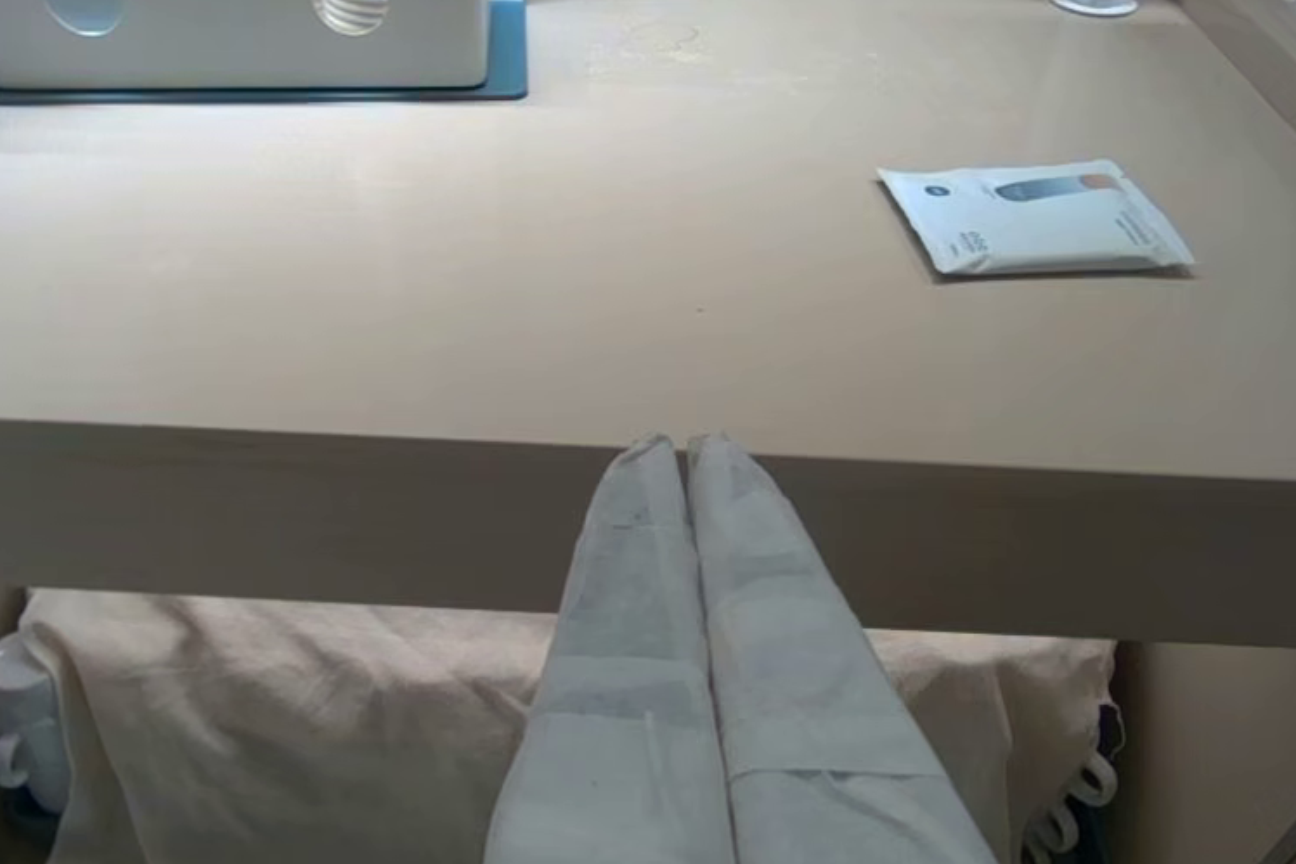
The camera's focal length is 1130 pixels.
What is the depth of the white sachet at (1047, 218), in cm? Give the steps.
Actual span ≈ 12.0 cm
Endpoints: (912, 225), (1161, 213)
Span in pixels = √((1161 − 912)² + (225 − 213)²) = 249 px
Distance from the camera = focal length × actual span / span in pixels = 1130 × 12.0 / 249 = 54.5 cm
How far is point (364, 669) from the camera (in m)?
0.747
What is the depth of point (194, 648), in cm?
75.1
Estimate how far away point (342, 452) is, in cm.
42.3
